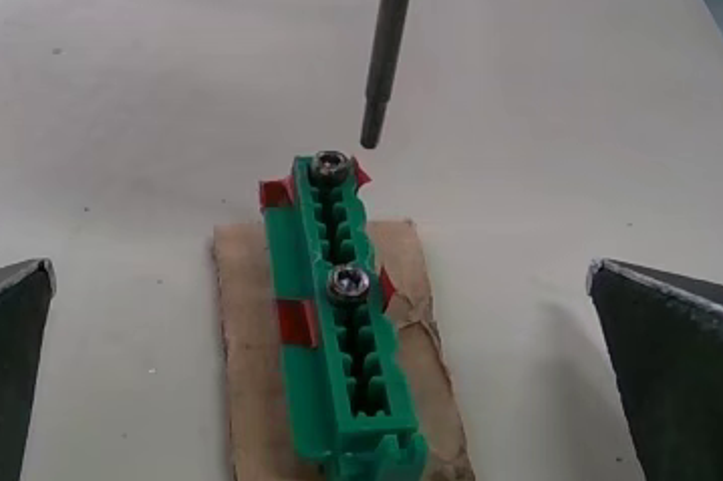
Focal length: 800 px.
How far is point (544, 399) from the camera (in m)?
0.103
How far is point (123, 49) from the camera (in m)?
0.159
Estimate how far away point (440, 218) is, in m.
0.126
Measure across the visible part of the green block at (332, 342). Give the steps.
True span ≈ 1.4 cm
Edge pixels: (283, 356), (392, 327)
Apparent span = √((392 − 283)² + (356 − 327)²) = 113 px
